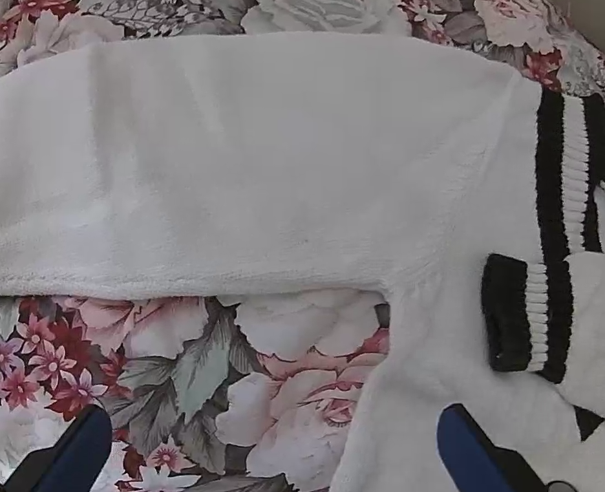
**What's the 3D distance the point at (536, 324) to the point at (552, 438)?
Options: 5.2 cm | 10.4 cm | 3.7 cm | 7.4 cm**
7.4 cm

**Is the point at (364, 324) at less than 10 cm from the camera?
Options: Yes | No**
No

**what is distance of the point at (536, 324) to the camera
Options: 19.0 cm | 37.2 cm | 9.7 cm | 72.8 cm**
19.0 cm

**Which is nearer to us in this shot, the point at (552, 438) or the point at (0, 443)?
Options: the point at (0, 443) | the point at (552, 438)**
the point at (0, 443)

